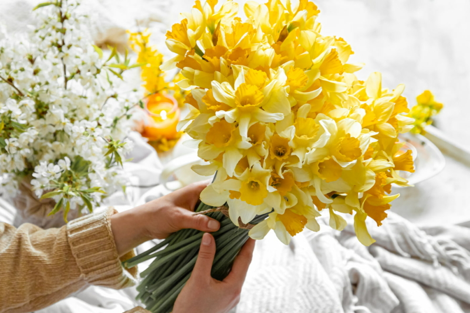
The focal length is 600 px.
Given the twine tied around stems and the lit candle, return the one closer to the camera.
The twine tied around stems
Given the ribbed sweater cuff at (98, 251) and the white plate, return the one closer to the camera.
The ribbed sweater cuff
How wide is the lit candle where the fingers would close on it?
2.4 inches
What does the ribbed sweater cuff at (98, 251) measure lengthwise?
3.9 inches
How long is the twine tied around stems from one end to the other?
2.4 inches
